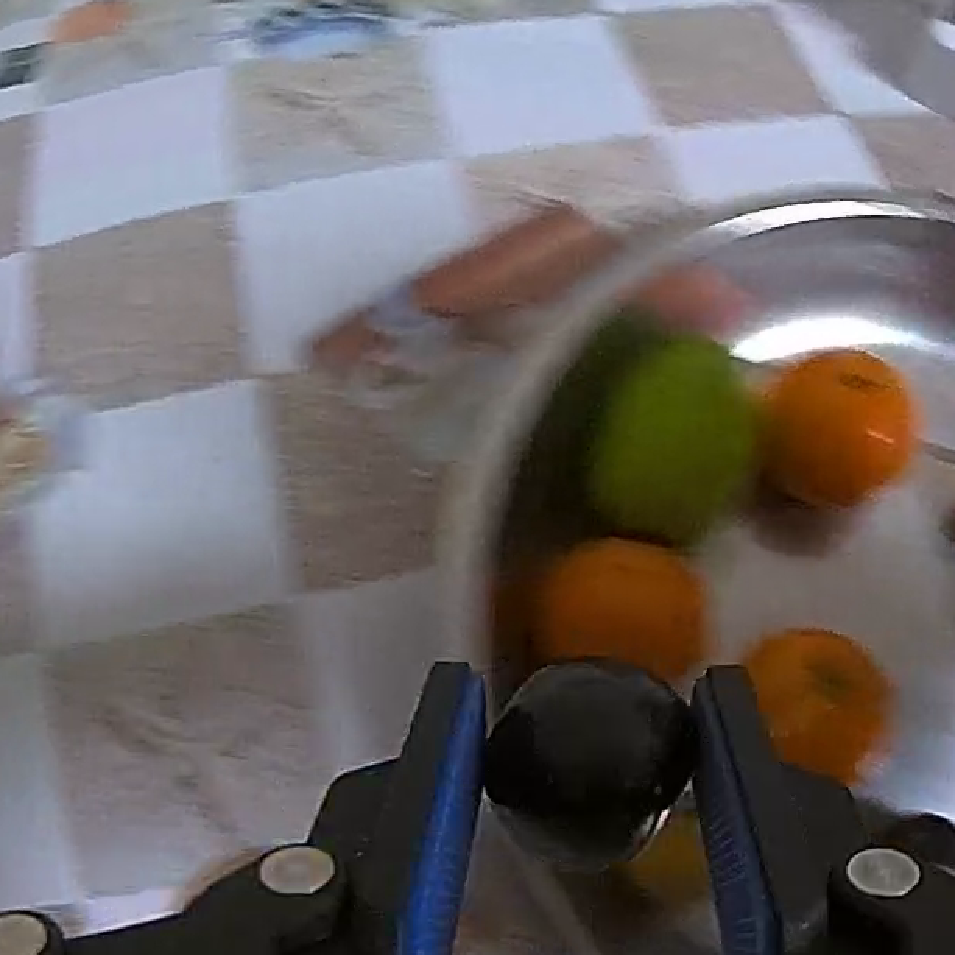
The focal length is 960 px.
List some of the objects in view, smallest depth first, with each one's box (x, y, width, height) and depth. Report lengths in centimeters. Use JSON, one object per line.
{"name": "orange fruit", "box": [743, 628, 151, 156], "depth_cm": 18.1}
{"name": "orange fruit", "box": [533, 537, 173, 145], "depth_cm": 19.0}
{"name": "green apple", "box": [586, 335, 170, 212], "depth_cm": 20.6}
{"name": "orange fruit", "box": [762, 349, 157, 159], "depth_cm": 21.2}

